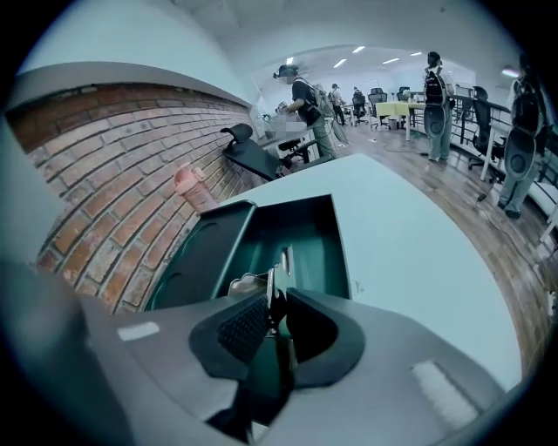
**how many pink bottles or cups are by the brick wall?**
just one

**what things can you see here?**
a gripper, a dark green box, a white table, a pink bottle or cup, a brick wall, office chairs, desks and several people.

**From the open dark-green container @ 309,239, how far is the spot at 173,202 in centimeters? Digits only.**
56.2

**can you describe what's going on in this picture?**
a gripper is reaching over an open dark green box on a white table next to a brick wall. behind it is a bright, open office-like room with a wood-look floor, where several people are standing around, some wearing backpack-like gear. there are also desks and office chairs further back.

